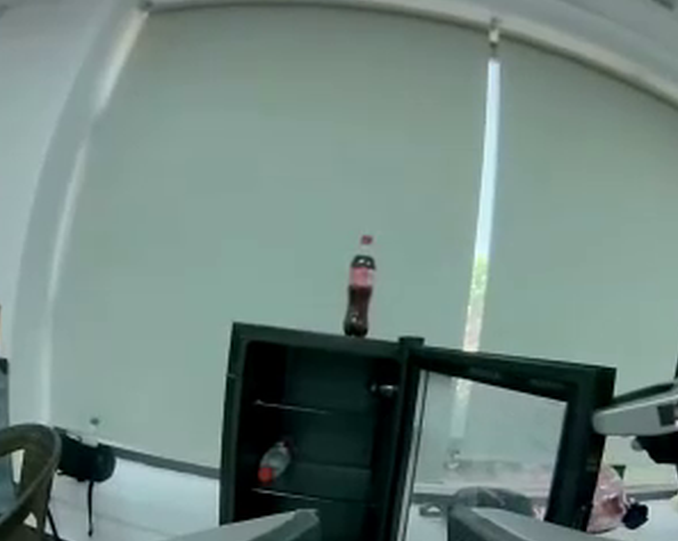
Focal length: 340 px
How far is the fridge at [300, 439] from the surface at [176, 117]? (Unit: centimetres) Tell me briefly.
Roughly 141 cm.
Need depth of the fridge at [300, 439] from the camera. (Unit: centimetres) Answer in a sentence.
Its depth is about 91 cm.
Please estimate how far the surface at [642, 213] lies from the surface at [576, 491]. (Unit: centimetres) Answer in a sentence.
It comes to 163 cm.
